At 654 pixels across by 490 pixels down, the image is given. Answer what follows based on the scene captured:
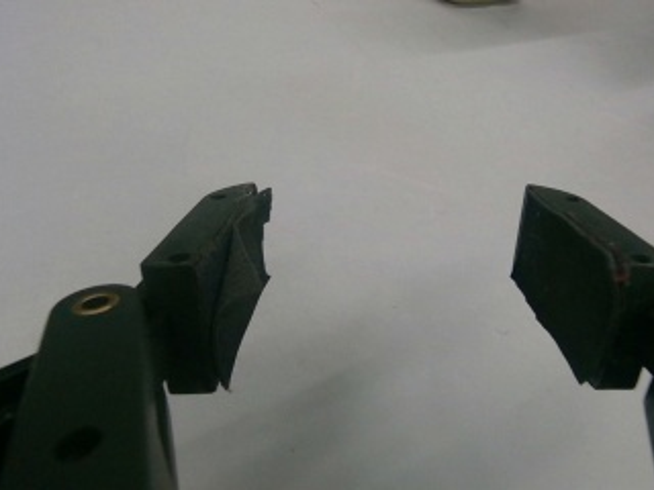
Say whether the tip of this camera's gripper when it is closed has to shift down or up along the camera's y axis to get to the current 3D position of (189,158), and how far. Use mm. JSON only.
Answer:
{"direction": "up", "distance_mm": 30}

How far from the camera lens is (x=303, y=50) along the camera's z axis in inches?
9.65

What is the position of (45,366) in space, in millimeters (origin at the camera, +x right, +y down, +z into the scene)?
(-38, 17, 64)

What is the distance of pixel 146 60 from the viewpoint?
0.735 ft

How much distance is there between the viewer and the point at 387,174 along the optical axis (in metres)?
0.189

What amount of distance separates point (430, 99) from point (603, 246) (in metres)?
0.172

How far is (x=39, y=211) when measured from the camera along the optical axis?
161 millimetres

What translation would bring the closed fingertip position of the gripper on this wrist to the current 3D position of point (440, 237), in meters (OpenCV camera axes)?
(0.029, 0.002, 0.063)

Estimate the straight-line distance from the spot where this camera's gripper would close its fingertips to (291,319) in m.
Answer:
0.053

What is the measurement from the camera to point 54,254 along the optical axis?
151 millimetres

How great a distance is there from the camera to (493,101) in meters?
0.234

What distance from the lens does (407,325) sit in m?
0.145

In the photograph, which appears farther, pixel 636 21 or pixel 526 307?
pixel 636 21

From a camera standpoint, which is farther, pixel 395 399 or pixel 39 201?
pixel 39 201

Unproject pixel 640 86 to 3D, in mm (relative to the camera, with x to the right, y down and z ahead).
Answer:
(199, -101, 263)

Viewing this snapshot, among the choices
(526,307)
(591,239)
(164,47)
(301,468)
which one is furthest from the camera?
(164,47)

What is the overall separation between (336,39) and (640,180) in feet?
0.589

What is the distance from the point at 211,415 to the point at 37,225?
0.090 meters

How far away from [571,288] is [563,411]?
68mm

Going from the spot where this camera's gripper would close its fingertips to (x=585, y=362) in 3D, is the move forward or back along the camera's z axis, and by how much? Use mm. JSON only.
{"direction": "back", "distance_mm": 27}

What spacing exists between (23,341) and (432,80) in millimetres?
214

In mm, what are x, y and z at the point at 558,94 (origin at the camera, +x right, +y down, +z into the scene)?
(135, -87, 245)

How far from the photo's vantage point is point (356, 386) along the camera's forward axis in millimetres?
131

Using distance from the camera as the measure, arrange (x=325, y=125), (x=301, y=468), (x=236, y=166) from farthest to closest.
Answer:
(x=325, y=125) > (x=236, y=166) > (x=301, y=468)

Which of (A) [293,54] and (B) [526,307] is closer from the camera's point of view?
(B) [526,307]

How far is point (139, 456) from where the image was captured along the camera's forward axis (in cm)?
5.1

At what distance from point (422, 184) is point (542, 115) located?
0.323 feet
